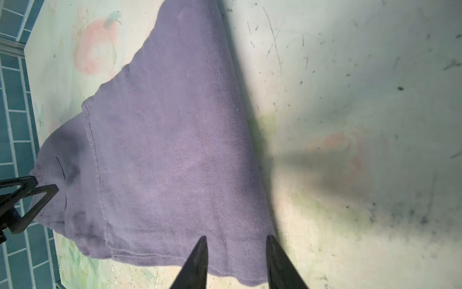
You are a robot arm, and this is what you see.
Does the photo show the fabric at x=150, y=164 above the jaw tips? yes
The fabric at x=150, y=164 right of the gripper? no
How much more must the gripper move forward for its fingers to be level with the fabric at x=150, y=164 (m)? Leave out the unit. 0.10
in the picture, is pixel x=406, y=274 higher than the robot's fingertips no
